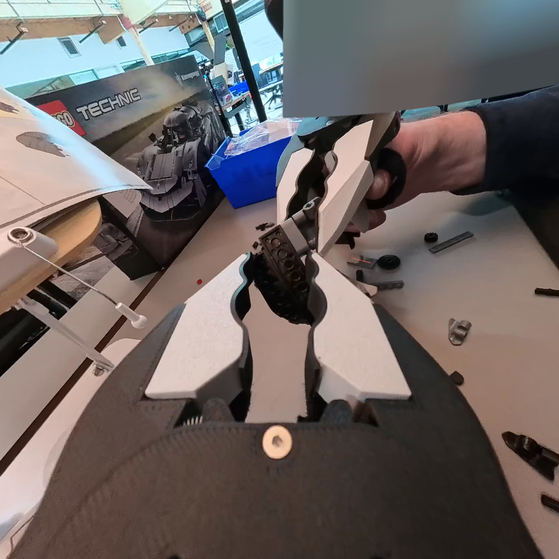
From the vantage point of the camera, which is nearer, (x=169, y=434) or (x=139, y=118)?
(x=169, y=434)

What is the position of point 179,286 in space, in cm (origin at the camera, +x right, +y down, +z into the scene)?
(-15.9, 1.2, 37.4)

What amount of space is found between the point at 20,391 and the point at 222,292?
0.42 m

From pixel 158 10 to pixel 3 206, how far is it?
7515 millimetres

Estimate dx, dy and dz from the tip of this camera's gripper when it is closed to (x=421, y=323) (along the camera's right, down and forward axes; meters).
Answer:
(0.128, 0.055, 0.060)

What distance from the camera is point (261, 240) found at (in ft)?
0.48

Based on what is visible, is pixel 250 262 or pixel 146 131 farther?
pixel 146 131

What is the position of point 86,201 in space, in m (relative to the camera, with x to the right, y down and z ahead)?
(-0.165, -0.067, 0.201)

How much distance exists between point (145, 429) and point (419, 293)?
0.25m

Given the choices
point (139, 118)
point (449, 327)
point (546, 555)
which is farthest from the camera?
point (139, 118)

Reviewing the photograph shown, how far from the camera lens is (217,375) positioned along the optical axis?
0.218 ft

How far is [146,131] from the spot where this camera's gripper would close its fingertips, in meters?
0.41

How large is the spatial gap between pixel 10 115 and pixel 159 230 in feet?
0.73

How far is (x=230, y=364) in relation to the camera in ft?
0.23

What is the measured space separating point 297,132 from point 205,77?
10.303ft

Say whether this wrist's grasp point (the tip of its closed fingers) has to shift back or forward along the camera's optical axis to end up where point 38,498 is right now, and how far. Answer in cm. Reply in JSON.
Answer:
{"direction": "forward", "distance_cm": 5.0}

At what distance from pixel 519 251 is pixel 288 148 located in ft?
0.81

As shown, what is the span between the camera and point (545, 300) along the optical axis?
0.19 m

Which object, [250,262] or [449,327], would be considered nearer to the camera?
[250,262]

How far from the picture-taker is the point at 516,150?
213 millimetres

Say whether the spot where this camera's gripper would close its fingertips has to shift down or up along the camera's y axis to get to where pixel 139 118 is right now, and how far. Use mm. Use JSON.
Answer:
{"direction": "up", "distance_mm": 251}

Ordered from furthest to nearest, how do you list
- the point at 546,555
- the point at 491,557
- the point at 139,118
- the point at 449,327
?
1. the point at 139,118
2. the point at 449,327
3. the point at 546,555
4. the point at 491,557

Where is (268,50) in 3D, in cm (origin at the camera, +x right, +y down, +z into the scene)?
(-20.3, -438.8, 448.8)

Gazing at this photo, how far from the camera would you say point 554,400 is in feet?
0.49

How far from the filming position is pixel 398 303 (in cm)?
23.2

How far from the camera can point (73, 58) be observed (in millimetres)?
4792

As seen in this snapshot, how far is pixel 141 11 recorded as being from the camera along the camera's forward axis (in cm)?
465.5
